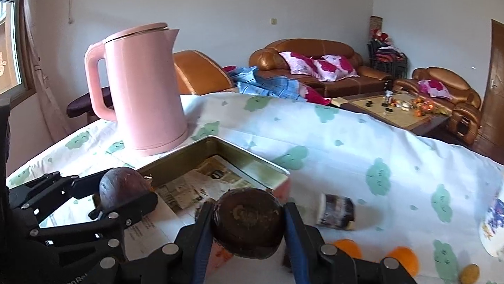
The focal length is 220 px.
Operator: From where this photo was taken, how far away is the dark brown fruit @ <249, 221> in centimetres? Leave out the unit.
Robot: 10.3
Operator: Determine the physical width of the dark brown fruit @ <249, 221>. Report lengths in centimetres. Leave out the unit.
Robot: 3.6
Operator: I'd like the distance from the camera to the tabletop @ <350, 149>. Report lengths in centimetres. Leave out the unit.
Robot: 32.2
